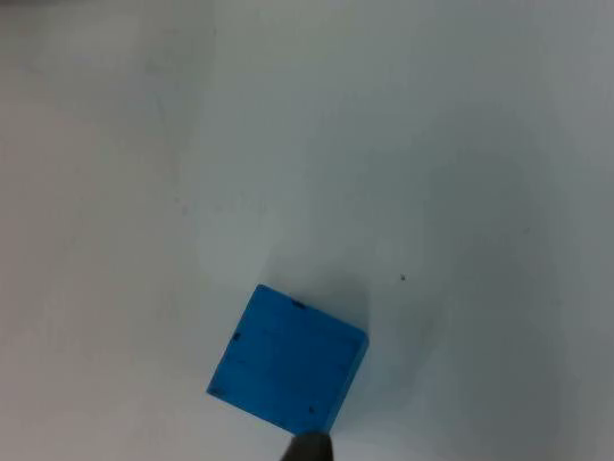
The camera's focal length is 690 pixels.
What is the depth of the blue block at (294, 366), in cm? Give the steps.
True size ≈ 5.2 cm
Edges: (232, 337), (347, 391)
Size in pixels = √((347 - 232)² + (391 - 337)²) = 127 px
Depth = focal length · true size / size in pixels = 690 · 5.2 / 127 = 28.3 cm
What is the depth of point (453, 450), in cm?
32.0
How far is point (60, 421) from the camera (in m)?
0.334
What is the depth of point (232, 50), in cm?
35.8
